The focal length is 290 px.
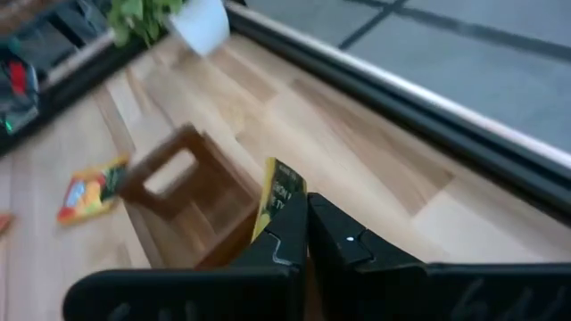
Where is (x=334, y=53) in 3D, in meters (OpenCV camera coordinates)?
(0.050, -0.107, 0.286)

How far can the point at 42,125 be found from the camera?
1.422 ft

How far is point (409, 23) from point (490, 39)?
0.42 meters

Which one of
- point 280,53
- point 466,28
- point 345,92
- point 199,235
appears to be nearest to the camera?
point 199,235

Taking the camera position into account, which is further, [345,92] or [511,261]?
[345,92]

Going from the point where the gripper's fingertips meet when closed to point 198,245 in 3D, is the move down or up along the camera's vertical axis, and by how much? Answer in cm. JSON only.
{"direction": "down", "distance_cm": 4.6}

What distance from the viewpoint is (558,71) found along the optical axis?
1139 mm

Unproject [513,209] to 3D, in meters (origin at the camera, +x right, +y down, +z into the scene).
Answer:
(0.134, 0.029, 0.165)

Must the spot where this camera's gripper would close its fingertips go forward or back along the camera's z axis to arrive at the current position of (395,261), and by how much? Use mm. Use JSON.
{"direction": "back", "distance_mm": 52}

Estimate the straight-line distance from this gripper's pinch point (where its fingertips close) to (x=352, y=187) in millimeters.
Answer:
106

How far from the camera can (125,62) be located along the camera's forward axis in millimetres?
459

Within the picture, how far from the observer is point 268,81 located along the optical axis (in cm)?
31.2

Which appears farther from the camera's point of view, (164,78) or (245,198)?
(164,78)

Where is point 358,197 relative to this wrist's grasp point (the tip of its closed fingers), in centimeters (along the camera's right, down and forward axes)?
(4.2, 0.8, 9.3)

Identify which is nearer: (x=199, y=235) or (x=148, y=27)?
(x=199, y=235)

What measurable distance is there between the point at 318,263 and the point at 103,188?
11.57 inches

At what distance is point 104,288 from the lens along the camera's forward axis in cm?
3.4

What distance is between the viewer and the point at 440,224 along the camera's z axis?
6.87 inches

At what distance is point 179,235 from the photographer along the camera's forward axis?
0.22m

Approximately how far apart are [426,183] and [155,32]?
34.8cm

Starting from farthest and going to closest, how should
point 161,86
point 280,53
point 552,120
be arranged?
point 552,120 → point 161,86 → point 280,53

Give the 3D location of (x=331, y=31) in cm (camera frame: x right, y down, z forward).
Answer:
(30.0, -81.1, 181.0)

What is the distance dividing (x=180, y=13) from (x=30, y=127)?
305 millimetres

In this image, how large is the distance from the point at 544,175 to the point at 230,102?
0.26 metres

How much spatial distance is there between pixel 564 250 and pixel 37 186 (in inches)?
19.42

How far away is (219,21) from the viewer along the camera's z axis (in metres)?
0.37

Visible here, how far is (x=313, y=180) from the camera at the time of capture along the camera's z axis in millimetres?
223
